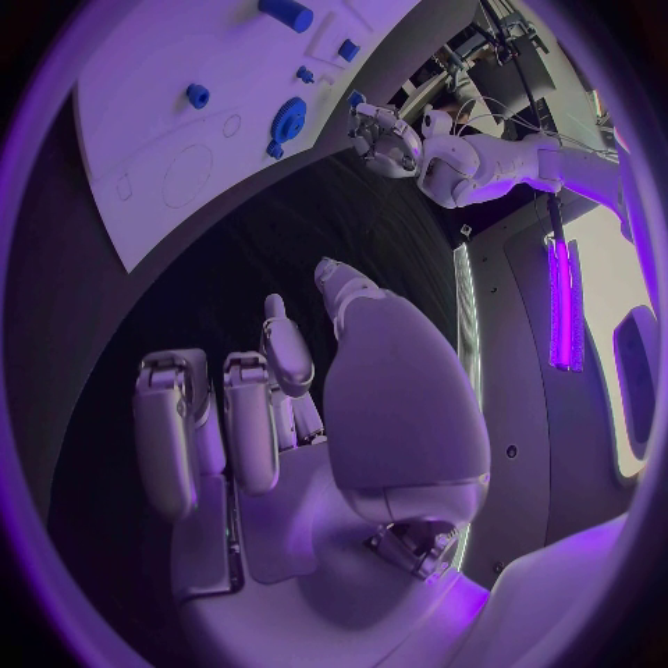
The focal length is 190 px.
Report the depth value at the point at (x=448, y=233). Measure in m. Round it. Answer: Approx. 2.4 m.
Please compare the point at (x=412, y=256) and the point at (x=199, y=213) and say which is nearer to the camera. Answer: The point at (x=199, y=213).
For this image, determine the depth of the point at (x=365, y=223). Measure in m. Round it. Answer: Approx. 1.1 m.
